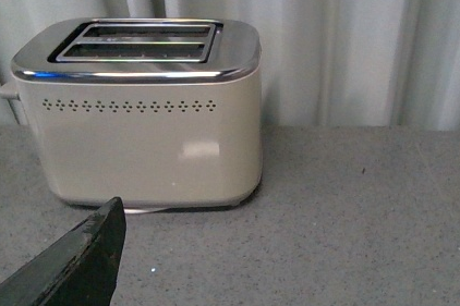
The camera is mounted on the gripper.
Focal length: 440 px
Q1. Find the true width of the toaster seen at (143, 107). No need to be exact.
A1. 24 cm

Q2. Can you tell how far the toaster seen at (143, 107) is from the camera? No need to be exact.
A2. 42 cm

